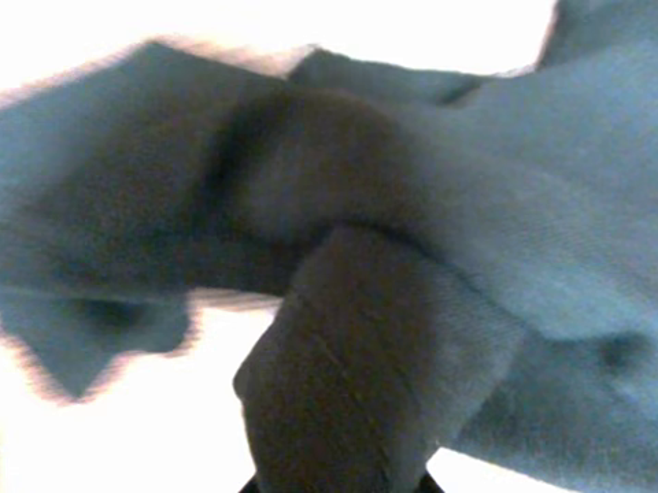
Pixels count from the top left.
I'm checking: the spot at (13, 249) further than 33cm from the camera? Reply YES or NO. NO.
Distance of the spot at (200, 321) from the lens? 19.8cm.
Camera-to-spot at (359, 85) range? 16.6cm.
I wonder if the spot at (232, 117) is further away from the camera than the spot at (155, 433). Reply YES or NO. NO.
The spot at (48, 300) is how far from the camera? 18.8cm.
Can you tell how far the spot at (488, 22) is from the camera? 16.1cm.
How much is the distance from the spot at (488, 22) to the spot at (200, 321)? 16.7cm.
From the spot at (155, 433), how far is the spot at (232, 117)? 15.7cm.
